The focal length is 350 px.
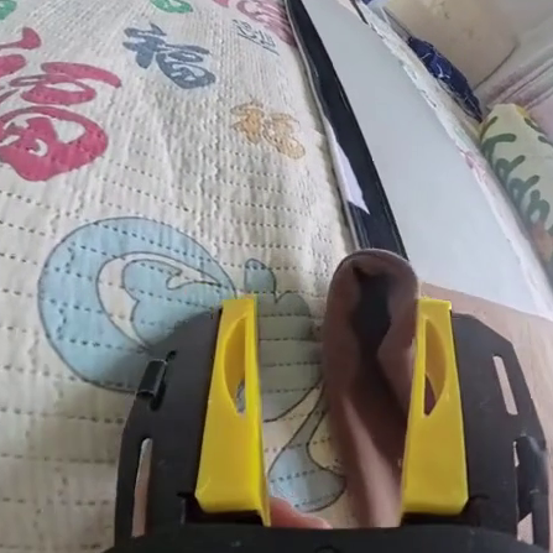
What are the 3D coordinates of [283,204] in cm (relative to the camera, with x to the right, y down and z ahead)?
(0.5, -5.6, 27.0)

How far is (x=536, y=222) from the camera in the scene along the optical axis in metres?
1.166

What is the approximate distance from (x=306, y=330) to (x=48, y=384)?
6.08 inches

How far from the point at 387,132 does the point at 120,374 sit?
492 mm

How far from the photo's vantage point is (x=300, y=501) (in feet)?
0.549

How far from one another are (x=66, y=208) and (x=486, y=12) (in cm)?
299.5

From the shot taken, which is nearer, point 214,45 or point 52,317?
point 52,317

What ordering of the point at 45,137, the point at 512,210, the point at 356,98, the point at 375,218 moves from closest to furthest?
1. the point at 45,137
2. the point at 375,218
3. the point at 356,98
4. the point at 512,210

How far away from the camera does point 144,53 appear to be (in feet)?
0.904

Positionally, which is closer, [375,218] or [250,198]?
[250,198]

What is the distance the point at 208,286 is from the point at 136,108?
152 millimetres

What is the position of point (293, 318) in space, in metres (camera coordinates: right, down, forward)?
(0.011, 0.028, 0.229)

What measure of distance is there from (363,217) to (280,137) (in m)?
0.109

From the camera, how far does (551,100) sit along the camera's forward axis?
134.5 centimetres

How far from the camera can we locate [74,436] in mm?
124

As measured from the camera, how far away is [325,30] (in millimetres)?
650

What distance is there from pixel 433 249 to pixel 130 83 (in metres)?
0.356

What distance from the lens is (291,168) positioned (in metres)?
0.298

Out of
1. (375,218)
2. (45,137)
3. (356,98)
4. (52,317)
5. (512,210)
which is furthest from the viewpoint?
(512,210)

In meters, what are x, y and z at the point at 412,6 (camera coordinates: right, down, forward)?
(0.826, -1.831, 1.800)

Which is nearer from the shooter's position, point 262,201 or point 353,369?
point 353,369

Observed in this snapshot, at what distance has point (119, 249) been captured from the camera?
0.180m

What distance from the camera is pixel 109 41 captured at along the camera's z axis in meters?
0.254
